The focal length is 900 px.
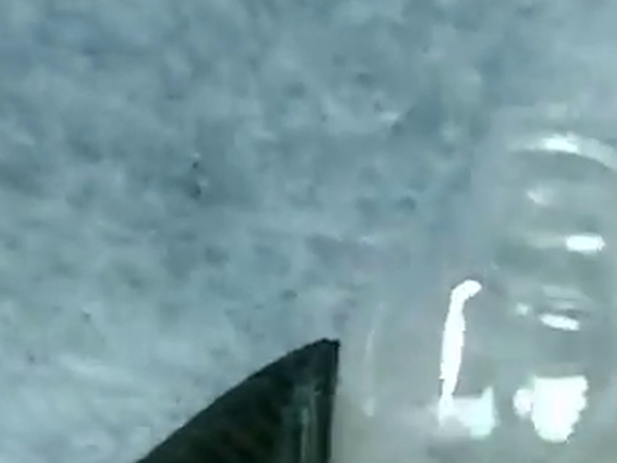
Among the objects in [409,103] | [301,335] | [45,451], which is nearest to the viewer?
[409,103]

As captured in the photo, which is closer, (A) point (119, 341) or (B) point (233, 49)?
(B) point (233, 49)

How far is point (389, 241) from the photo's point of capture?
0.384 feet

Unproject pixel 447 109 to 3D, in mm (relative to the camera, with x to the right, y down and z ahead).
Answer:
(16, -14, 105)

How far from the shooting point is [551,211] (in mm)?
109

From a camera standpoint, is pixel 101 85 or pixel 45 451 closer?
pixel 101 85

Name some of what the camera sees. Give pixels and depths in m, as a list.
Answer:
- uncapped bottle (553, 223): 0.109 m

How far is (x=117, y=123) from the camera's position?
4.50 inches

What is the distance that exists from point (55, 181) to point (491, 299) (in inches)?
2.26

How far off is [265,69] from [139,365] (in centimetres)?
5.2

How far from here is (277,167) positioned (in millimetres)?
114

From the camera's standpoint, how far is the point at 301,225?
11.8 cm

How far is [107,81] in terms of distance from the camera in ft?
0.365

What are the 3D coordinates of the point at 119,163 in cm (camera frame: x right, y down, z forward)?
(-2.3, -0.9, 11.7)

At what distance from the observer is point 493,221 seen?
111mm

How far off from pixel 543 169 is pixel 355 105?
0.95 inches

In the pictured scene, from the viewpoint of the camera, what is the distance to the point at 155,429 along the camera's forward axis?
0.143m
